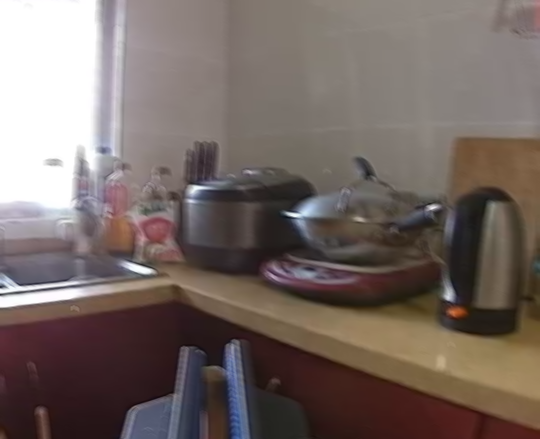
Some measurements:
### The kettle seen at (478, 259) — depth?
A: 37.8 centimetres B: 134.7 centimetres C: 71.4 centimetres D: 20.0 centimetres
C

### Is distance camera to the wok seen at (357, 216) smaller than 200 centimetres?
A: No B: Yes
B

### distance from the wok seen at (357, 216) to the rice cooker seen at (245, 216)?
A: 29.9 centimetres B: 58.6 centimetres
A

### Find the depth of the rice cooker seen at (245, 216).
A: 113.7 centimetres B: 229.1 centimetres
A

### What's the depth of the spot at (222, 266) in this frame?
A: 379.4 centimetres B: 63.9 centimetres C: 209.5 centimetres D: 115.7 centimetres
D

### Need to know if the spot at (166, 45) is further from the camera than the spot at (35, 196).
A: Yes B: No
A

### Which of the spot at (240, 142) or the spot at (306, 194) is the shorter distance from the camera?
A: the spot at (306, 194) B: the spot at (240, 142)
A

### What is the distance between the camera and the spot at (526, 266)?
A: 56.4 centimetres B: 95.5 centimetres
B

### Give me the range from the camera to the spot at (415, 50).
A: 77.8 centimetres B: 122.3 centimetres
B

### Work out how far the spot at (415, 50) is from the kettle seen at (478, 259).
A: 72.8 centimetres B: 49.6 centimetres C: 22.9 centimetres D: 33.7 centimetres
A

